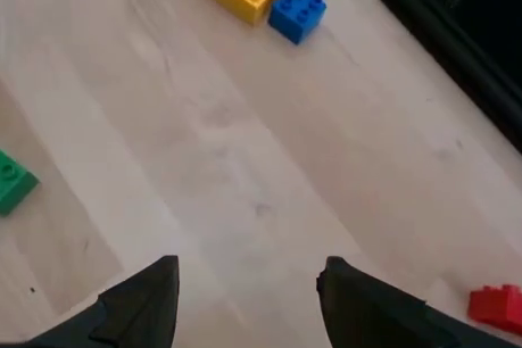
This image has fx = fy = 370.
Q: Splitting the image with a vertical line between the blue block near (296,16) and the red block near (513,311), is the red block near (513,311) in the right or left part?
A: right
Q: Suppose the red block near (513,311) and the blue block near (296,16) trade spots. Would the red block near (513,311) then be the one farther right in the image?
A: no
